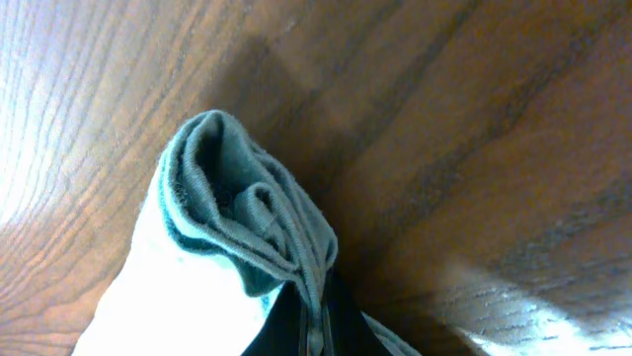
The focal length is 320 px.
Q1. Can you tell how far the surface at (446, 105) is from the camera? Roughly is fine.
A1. about 7 cm

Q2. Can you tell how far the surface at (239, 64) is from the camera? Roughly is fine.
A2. about 9 cm

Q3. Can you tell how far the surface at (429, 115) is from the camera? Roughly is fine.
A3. about 7 cm

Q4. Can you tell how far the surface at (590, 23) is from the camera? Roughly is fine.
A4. about 5 cm

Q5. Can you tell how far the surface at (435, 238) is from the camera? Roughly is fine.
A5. about 8 cm

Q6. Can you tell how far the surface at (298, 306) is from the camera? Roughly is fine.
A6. about 7 cm

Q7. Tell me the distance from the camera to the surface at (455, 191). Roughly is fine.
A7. about 7 cm

